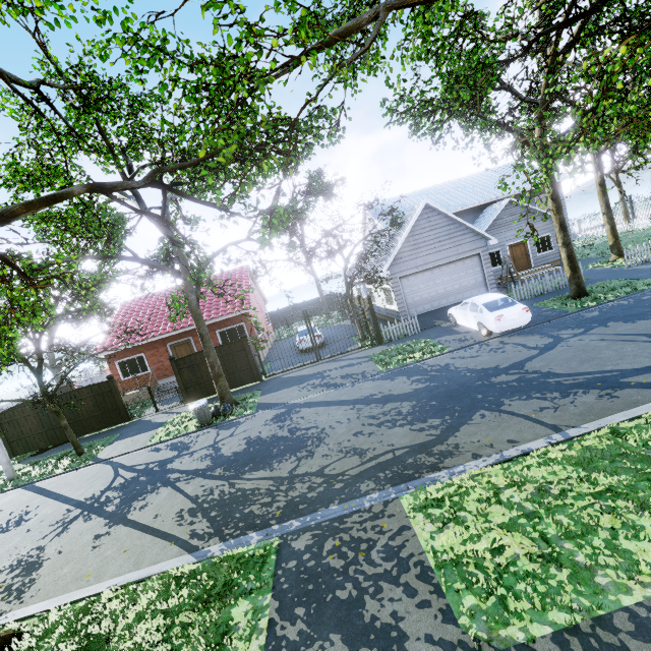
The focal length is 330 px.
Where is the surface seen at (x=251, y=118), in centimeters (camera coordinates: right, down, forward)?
(-191, -537, 844)

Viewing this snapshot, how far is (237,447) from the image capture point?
10.2 m

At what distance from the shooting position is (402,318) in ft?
56.5

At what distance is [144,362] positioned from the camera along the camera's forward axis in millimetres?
22016

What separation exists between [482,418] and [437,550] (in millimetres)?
3896

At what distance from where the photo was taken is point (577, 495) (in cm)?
484

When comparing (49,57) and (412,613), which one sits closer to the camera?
(412,613)

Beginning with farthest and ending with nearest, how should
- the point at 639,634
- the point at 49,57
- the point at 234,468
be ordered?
the point at 49,57 > the point at 234,468 > the point at 639,634

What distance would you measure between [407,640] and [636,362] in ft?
28.3

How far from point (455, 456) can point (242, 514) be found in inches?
181

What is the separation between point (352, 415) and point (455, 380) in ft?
11.2

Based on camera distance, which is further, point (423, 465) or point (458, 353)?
point (458, 353)

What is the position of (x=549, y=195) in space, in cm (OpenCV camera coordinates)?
(991, -573, 1438)

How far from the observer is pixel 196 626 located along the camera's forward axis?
449 cm

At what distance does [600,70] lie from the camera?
696 cm

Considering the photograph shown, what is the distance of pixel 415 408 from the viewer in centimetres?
923

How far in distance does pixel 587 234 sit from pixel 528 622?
4632 cm

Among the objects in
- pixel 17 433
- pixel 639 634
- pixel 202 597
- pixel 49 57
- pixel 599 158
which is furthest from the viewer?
pixel 599 158

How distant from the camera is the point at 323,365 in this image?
16.5 metres

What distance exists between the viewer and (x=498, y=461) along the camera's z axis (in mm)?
6102

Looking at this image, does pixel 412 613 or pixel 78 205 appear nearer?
pixel 412 613

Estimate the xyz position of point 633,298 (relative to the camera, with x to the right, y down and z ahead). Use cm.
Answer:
(1230, -108, 1301)

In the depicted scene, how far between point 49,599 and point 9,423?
14807 millimetres
